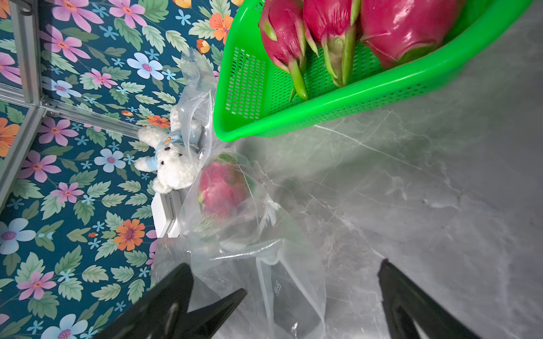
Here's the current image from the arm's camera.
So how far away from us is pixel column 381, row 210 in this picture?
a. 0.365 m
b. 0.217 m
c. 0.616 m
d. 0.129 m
b
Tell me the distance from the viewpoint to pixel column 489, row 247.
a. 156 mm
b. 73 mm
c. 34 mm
a
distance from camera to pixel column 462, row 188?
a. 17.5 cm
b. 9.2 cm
a
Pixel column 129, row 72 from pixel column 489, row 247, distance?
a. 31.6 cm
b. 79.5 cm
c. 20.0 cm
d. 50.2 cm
b
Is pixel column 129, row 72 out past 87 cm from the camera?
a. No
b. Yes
a
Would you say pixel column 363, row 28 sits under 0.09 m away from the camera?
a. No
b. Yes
a
